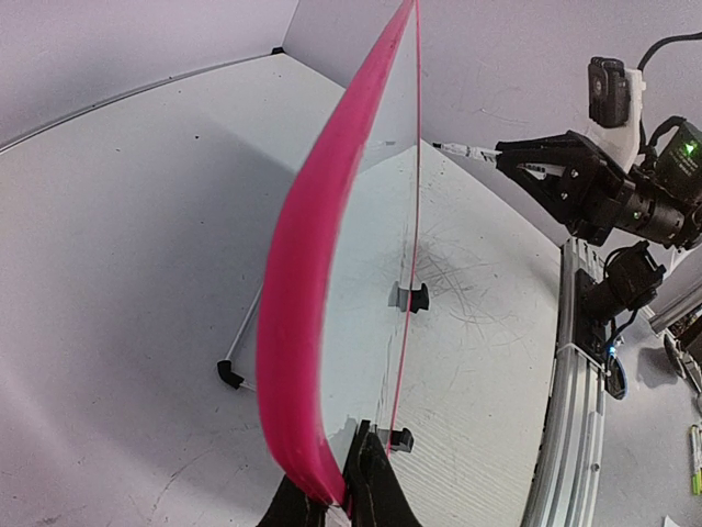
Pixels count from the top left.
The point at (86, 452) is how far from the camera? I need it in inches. 7.8 inches
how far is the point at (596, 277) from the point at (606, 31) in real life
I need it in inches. 17.8 inches
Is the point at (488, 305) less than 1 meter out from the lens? yep
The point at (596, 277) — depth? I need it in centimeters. 60.7 centimeters
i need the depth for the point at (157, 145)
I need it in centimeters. 40.7 centimeters
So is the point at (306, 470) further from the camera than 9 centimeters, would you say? nope
